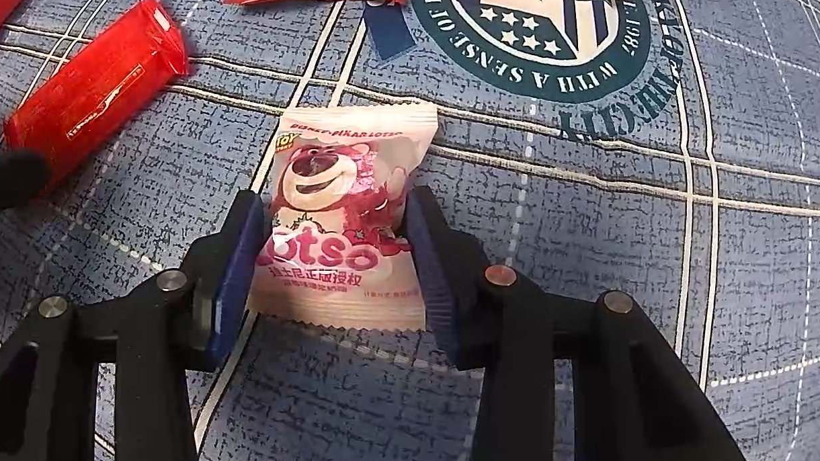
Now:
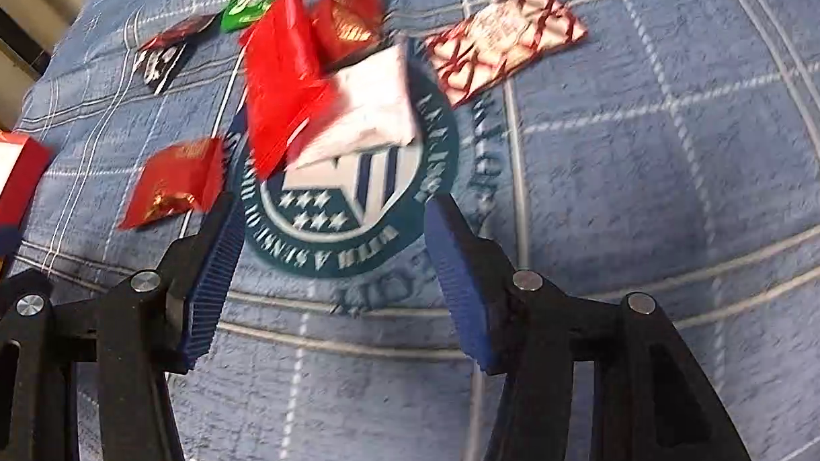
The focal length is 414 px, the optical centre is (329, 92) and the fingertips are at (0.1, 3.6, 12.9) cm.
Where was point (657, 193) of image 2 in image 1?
[776, 110]
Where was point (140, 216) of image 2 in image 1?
out of view
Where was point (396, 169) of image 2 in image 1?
[605, 18]
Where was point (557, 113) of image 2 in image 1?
[711, 28]
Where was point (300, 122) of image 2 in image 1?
out of view
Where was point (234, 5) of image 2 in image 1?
out of view
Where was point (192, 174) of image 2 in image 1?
out of view
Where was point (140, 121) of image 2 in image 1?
out of view
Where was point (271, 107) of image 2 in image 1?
out of view
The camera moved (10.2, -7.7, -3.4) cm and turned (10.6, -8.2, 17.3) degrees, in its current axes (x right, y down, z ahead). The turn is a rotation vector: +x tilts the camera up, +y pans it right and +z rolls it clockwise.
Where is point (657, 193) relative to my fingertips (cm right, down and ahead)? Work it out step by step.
Match in image 1: (776, 110)
Lens distortion: too large to triangulate
Estimated depth ≈ 11.4 cm
Right of the camera ≈ 12.1 cm
Down from the camera ≈ 3.7 cm
From the fingertips = (right, down, depth) − fingertips = (12.1, 3.7, 11.4) − (0.1, 3.6, 12.9) = (12.0, 0.1, -1.5) cm
Between the fingers? no
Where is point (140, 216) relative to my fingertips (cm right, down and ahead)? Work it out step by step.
Match in image 1: out of view, so can't triangulate
Estimated depth ≈ 21.5 cm
Right of the camera ≈ -11.0 cm
Down from the camera ≈ 7.2 cm
From the fingertips = (right, down, depth) − fingertips = (-11.0, 7.2, 21.5) − (0.1, 3.6, 12.9) = (-11.1, 3.6, 8.6) cm
Between the fingers? no
